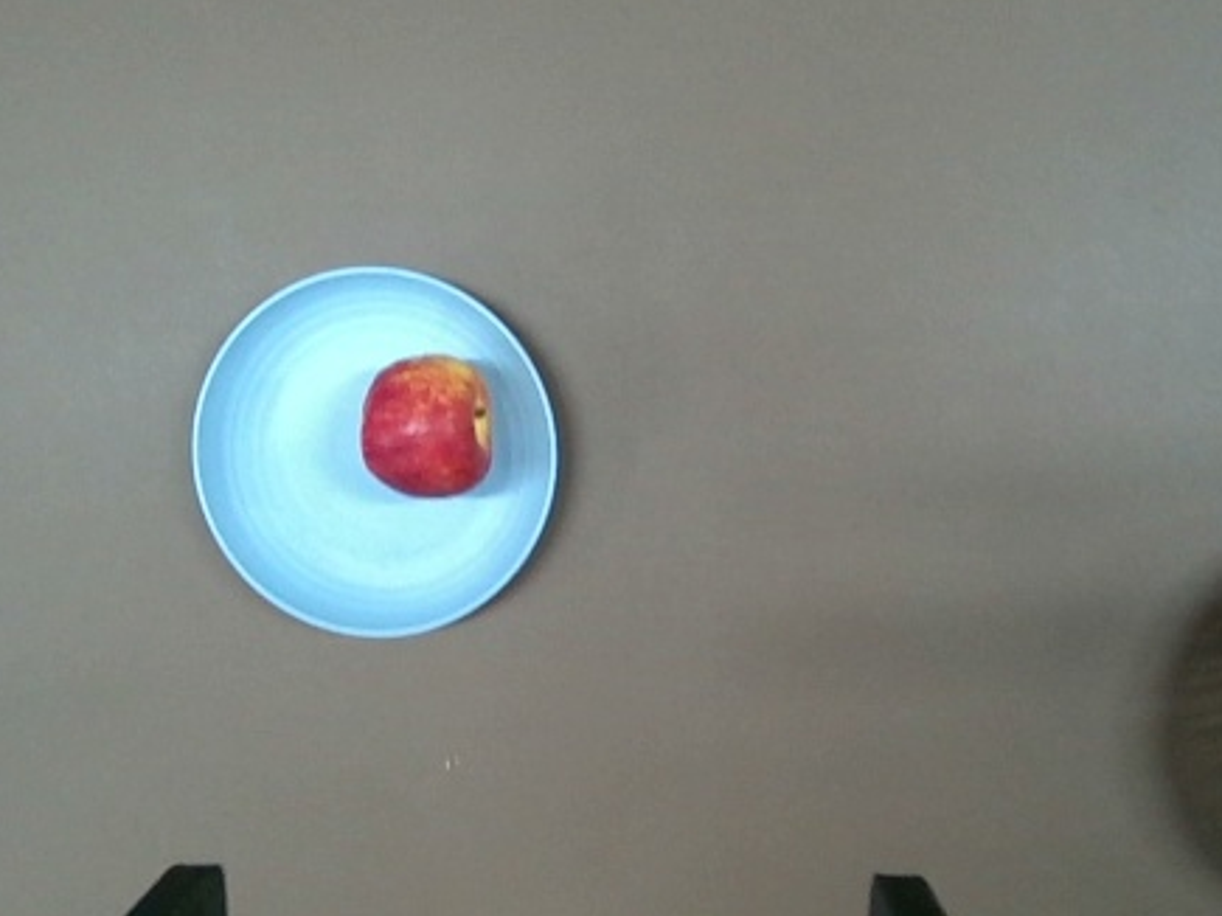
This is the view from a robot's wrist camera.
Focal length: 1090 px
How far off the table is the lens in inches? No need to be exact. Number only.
24
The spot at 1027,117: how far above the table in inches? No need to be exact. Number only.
0
